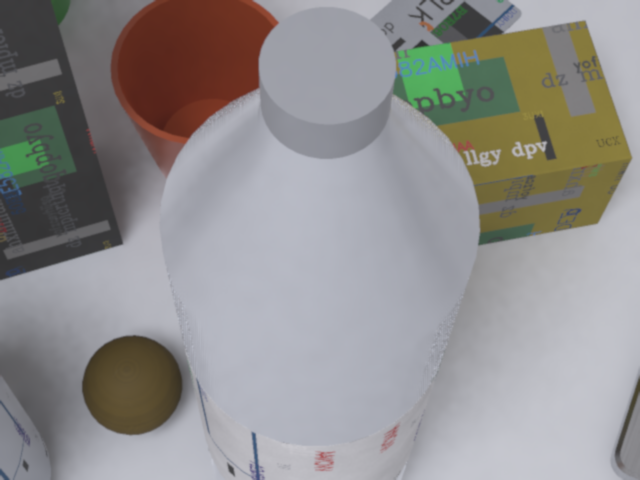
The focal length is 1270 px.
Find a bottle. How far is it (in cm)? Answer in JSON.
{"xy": [317, 259], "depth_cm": 30.9}
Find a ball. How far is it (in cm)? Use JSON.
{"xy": [132, 385], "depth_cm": 52.7}
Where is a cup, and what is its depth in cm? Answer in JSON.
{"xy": [186, 67], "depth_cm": 60.4}
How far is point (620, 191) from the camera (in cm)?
61.5
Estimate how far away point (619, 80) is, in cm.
64.1
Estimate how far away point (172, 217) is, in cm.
34.0
